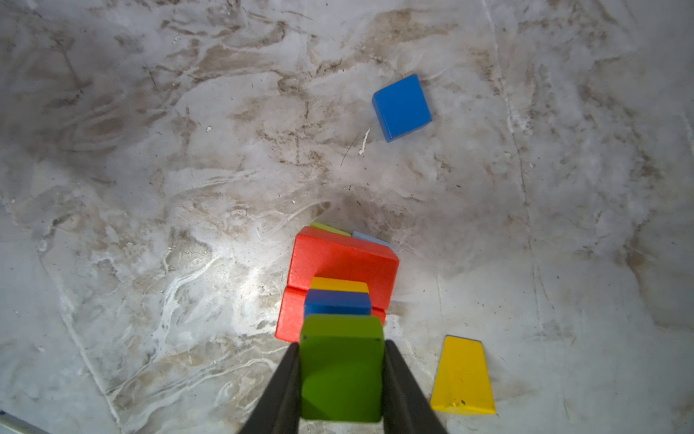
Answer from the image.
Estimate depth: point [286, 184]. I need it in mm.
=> 176mm or so.
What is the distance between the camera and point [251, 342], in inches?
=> Somewhere near 7.4in.
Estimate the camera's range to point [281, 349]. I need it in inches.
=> Point [281, 349] sits about 7.4in away.
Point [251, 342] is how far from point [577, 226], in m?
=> It comes to 0.257m.
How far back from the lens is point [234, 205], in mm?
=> I'd estimate 178mm.
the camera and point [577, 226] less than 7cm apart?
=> no
